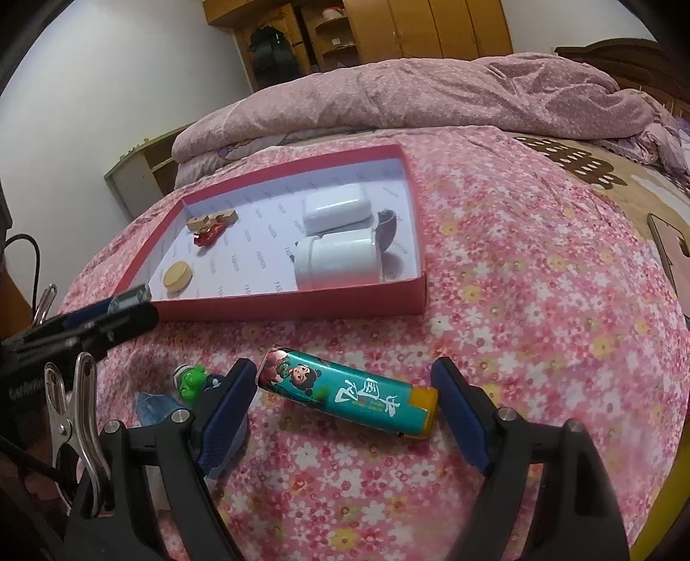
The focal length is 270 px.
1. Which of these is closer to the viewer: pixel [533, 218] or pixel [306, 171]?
Pixel [533, 218] is closest.
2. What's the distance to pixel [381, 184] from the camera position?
Estimated at 236 mm.
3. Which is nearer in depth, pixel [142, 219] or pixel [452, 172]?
Pixel [452, 172].
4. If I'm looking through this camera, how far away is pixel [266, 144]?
673 mm from the camera.
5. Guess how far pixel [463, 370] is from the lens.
It's roughly 118 mm from the lens.
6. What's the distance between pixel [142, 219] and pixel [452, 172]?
The distance is about 567 mm.
